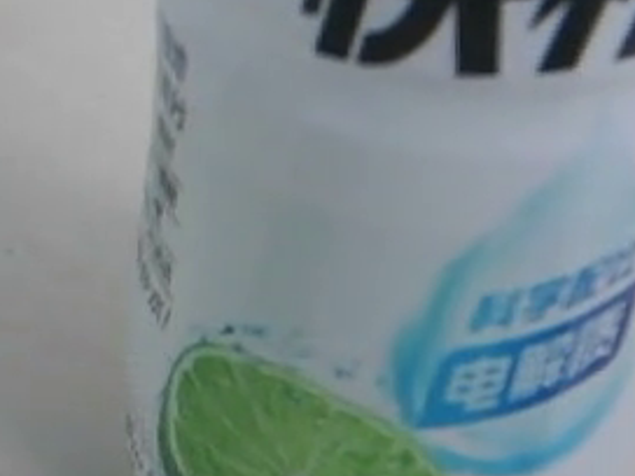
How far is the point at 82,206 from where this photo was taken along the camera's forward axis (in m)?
0.214

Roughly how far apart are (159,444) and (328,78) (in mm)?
57

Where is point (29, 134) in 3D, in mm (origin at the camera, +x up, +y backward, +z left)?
(20, -229, 57)

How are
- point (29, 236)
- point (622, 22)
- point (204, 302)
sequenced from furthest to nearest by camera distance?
point (29, 236), point (204, 302), point (622, 22)

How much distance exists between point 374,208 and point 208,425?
0.121ft

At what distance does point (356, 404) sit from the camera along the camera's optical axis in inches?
4.46

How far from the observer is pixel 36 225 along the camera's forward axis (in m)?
0.209

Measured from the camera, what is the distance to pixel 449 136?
94 mm

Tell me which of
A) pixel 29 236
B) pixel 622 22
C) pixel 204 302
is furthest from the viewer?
pixel 29 236

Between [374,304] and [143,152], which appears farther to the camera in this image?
[143,152]

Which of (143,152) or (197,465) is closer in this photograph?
(197,465)

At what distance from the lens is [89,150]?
226 millimetres

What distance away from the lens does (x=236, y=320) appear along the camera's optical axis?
114mm

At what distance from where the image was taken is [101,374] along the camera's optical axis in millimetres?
183

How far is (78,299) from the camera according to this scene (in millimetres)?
195

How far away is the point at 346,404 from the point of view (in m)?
0.114

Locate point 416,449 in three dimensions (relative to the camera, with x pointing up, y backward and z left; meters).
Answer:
(-0.022, -0.116, -0.010)

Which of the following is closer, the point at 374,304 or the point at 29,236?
the point at 374,304

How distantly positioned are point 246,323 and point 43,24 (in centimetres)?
16.4

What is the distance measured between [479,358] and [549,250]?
1.3 centimetres

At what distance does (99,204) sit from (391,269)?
121 mm

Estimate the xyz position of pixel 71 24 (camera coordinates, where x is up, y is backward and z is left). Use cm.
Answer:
(4.7, -25.8, 5.4)
